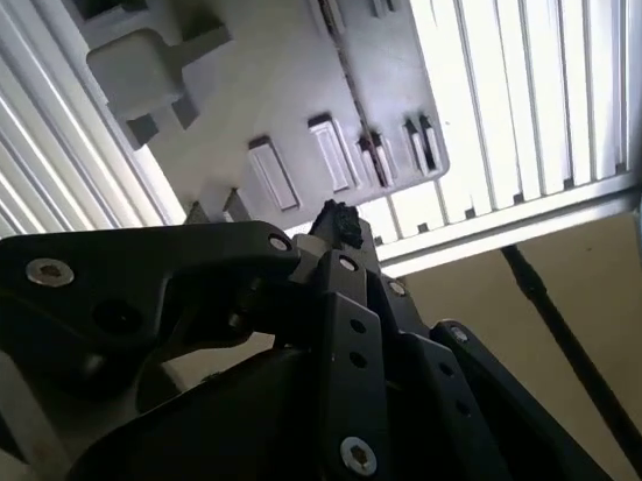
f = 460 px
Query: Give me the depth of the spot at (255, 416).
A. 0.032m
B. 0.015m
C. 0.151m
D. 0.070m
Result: D
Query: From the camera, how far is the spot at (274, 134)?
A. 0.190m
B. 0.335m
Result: B
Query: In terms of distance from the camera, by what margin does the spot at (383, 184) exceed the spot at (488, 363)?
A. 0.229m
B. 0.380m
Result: A
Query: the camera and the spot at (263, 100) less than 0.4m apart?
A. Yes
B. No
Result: A
